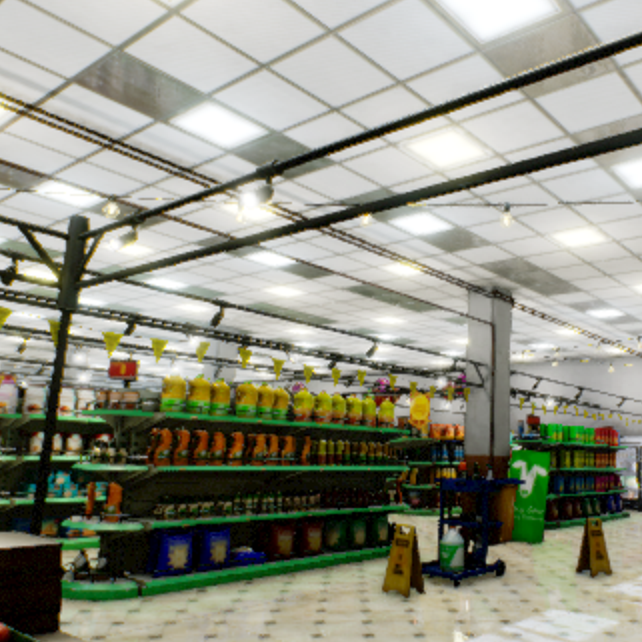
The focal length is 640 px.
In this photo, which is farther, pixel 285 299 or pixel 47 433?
pixel 285 299

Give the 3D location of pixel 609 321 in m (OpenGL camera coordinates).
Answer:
(7.28, -0.01, -15.07)

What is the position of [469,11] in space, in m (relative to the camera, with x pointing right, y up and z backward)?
(1.18, 2.43, -4.94)

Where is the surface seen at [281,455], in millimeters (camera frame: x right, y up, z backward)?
(-461, -1819, -8859)

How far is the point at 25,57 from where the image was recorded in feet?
21.4

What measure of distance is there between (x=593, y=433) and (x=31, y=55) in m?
13.8

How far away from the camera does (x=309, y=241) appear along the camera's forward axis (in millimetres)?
11024

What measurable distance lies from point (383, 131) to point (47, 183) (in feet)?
24.1

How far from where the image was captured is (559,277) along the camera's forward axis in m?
11.7

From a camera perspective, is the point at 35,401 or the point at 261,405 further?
the point at 35,401

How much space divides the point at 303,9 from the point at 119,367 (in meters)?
4.52

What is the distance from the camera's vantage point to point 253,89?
6.53 meters

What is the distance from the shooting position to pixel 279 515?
27.5 feet

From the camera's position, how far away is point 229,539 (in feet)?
26.3

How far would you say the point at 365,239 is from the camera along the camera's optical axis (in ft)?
34.9

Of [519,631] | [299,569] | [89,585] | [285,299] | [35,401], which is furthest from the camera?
[285,299]

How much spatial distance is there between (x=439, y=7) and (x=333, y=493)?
707cm

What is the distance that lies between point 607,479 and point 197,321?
12063 millimetres

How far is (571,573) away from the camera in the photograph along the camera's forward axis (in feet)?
27.3

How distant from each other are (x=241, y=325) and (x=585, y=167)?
13300 mm

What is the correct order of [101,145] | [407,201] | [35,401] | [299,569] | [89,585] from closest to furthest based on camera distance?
[407,201] < [89,585] < [101,145] < [299,569] < [35,401]

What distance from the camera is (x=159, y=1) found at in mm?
5435

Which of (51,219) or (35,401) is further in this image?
(51,219)
